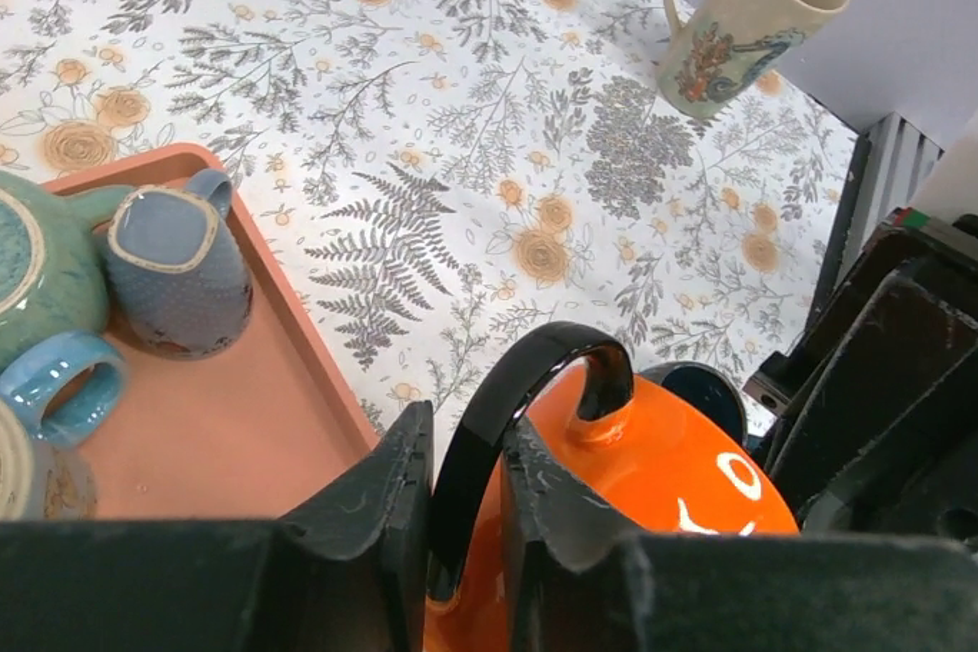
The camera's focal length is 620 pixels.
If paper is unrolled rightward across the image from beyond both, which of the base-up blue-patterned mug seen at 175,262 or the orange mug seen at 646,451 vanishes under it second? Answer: the orange mug
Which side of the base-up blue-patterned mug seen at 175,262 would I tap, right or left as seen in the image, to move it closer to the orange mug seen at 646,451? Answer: left
